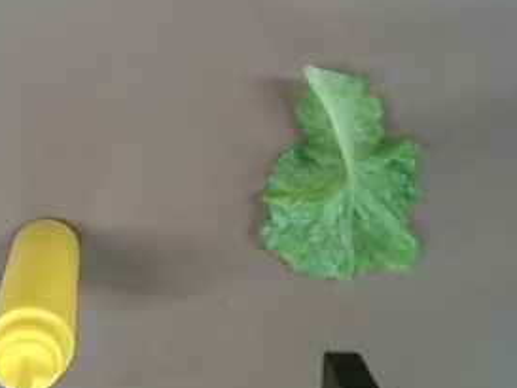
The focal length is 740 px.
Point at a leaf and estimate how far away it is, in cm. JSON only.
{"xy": [343, 199], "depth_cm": 49.9}
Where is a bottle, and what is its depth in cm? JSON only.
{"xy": [33, 313], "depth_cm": 39.1}
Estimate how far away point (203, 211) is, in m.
0.522
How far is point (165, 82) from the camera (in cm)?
49.7
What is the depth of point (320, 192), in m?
0.501
